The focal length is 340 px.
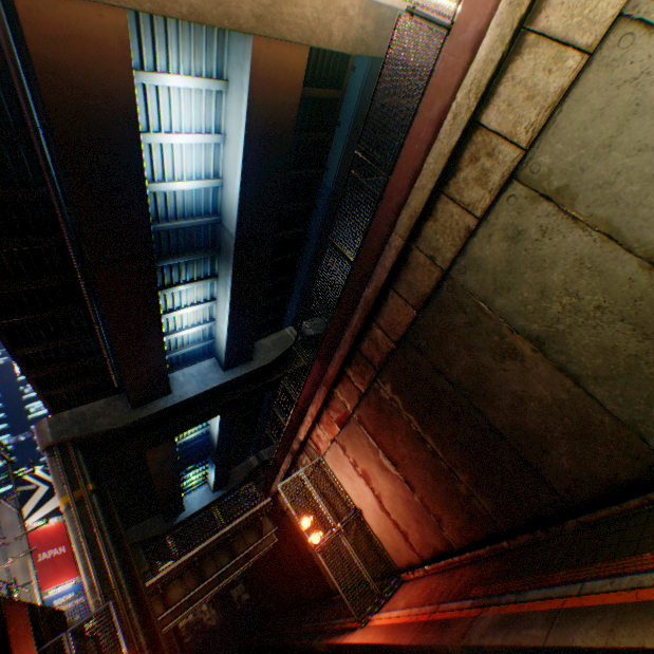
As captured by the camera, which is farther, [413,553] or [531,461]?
[413,553]

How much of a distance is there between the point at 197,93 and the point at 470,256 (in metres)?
11.0

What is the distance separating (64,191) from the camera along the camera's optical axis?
35.6ft

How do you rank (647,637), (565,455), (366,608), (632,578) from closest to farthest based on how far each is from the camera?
(647,637) < (632,578) < (565,455) < (366,608)

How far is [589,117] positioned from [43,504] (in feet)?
121

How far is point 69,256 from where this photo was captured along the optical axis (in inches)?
504

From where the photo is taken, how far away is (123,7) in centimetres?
725

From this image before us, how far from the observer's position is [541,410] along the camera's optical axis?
6.19 m

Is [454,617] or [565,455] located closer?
[565,455]

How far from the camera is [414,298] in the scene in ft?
24.9

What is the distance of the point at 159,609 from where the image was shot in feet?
58.0

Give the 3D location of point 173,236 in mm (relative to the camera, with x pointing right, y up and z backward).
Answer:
(-6692, 3975, -14793)

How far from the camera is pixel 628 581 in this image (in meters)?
4.24

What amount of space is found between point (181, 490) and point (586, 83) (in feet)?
130

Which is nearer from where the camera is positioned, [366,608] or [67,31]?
[67,31]

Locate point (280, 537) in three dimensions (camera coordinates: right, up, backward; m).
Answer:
(-3.05, -13.81, -22.40)

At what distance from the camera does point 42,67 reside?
776cm

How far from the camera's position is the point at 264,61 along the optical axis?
34.3 feet

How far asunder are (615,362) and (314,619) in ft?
62.6

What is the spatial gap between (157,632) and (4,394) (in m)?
59.6

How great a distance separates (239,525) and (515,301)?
19.7 meters

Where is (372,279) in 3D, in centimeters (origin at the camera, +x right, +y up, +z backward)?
(111, 116, -818)

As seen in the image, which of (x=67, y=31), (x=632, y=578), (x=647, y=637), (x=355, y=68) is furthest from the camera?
(x=355, y=68)
